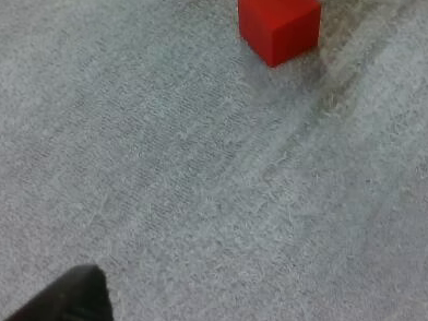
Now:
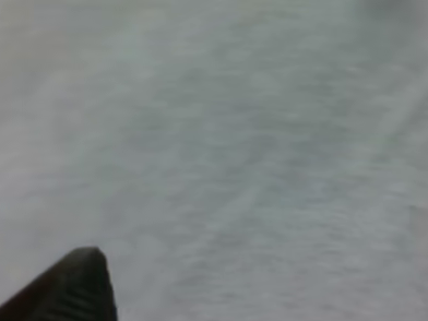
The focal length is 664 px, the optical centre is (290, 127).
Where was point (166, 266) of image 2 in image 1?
hidden
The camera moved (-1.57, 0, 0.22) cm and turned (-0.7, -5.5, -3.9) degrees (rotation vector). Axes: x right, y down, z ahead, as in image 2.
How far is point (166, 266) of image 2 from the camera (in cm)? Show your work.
In image 1: hidden, so can't triangulate
Depth by eye: about 32.1 cm
